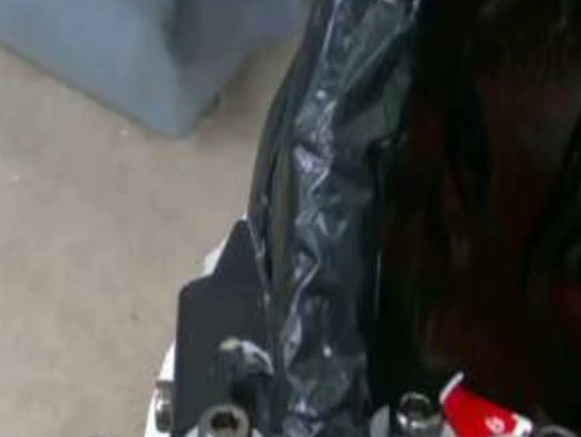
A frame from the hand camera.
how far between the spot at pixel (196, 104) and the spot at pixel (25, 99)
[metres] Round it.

0.21

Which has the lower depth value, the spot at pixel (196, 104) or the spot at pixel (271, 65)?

spot at pixel (196, 104)

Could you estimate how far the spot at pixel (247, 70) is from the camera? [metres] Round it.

0.80

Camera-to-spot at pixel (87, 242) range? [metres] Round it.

0.61

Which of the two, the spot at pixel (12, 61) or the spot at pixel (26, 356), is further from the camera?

spot at pixel (12, 61)

